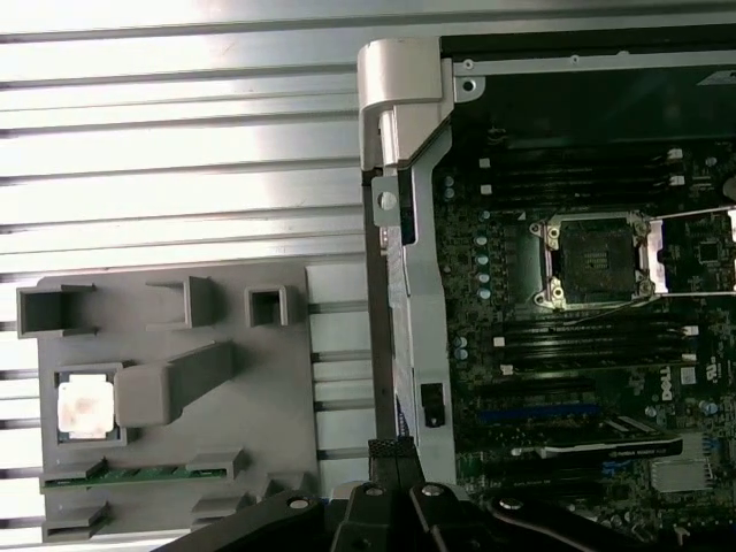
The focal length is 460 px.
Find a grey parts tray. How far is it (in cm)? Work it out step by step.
Position in the image: (244, 437)
Edge pixels: (42, 410), (312, 389)
Size in the image = √((312 - 42)² + (410 - 389)²) = 271 px
Actual size ≈ 21.8 cm
Distance = focal length × actual size / size in the image = 460 × 21.8 / 271 = 37.0 cm
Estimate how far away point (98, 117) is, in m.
0.377
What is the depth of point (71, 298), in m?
0.366
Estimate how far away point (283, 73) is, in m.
0.380
